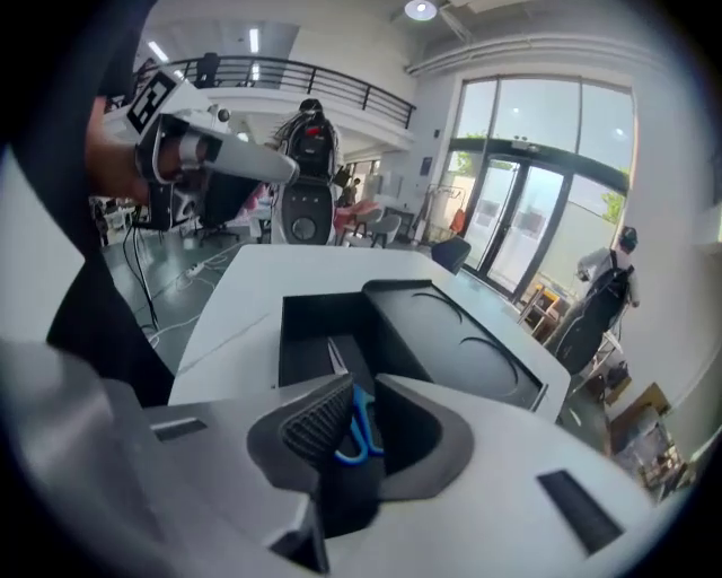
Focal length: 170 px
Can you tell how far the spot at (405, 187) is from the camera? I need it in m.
Roughly 3.97 m from the viewpoint.

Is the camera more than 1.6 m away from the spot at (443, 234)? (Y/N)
Y.

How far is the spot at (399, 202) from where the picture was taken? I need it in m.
The spot at (399, 202) sits about 4.25 m away.

